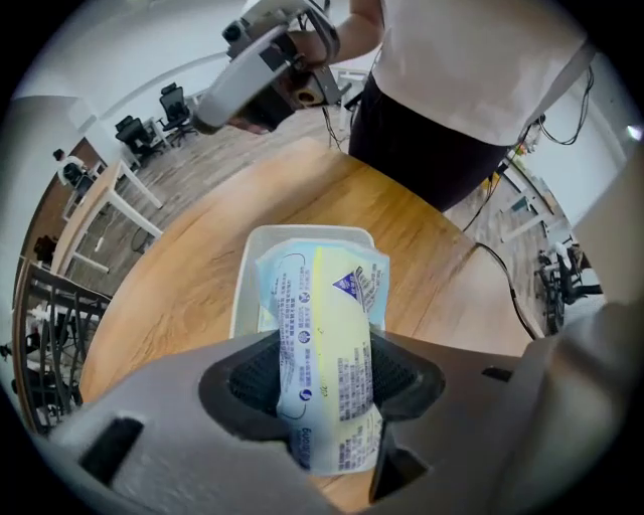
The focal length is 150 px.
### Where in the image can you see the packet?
(328, 322)

